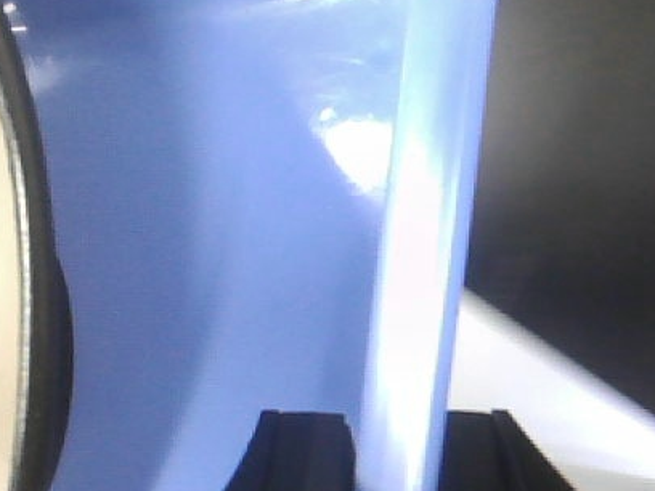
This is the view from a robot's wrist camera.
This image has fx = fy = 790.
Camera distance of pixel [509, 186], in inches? It's about 14.1 inches away.
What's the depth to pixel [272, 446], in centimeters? Maybe 9.8 centimeters.
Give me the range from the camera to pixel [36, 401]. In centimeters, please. Pixel [36, 401] sits about 10.9 centimeters away.
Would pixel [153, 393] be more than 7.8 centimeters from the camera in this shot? Yes.
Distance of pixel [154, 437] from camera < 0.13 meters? No.
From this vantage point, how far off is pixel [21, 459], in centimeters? Roughly 10.6 centimeters from the viewpoint.
